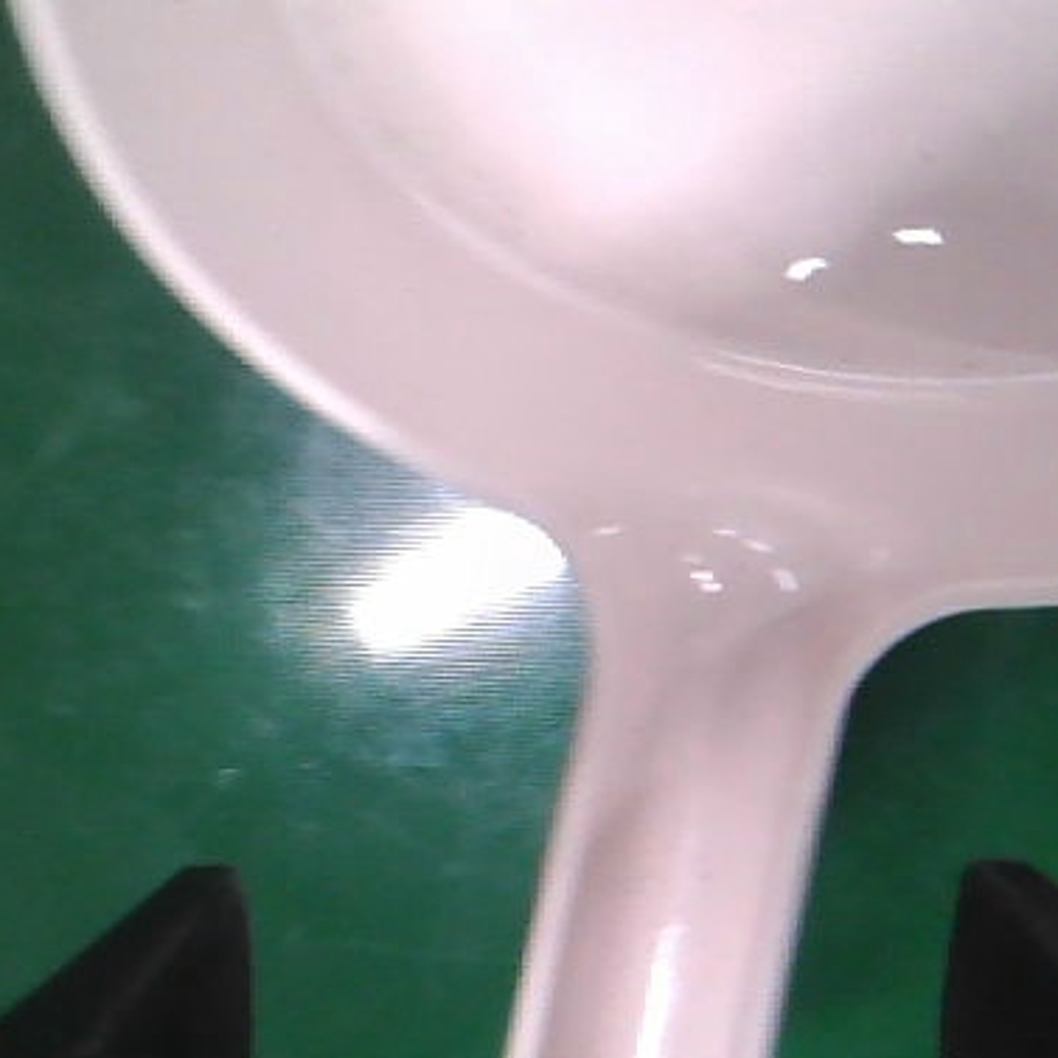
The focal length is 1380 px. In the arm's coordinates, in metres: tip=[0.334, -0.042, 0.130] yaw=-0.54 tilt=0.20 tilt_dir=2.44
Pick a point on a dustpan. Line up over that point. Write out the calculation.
Dustpan: pixel (674, 952)
Where the gripper would land: (663, 779)
Error right in the picture ≈ 0.002 m
Error up in the picture ≈ -0.020 m
Picture right, in the arm's axes = (cos(yaw), sin(yaw)) = (cos(-0.54), sin(-0.54)) = (0.858, -0.514)
Picture up, in the arm's axes = (-sin(yaw), cos(yaw)) = (0.514, 0.858)
Move = error right × picture right + error up × picture up = 0.002 × (0.858, -0.514) + (-0.020) × (0.514, 0.858) = (-0.009, -0.018) m
New position = tip + move = (0.334, -0.042) + (-0.009, -0.018) = (0.325, -0.060) m
Distance to move = √((-0.009)² + (-0.018)²) = 0.02012 m
Lined up before the move (within 0.02 m)? 0.02012 ≥ 0.02, so no
